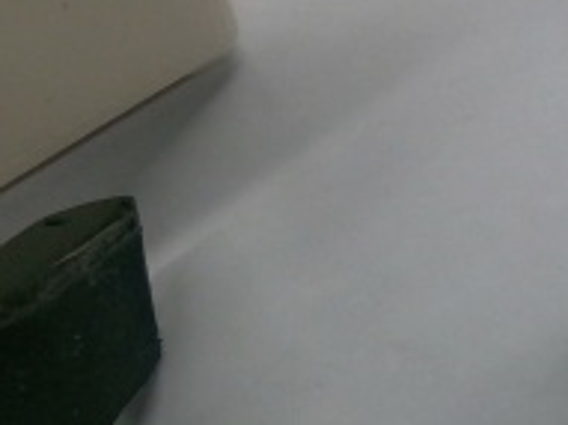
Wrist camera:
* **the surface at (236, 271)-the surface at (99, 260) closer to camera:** The surface at (99, 260).
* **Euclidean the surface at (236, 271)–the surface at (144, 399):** 2.3 cm.
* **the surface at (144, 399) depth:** 9.8 cm.
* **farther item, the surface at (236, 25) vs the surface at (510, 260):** The surface at (236, 25).
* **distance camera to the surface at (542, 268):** 9.6 cm.
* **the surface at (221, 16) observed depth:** 11.4 cm.
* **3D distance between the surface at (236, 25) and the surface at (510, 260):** 6.8 cm.
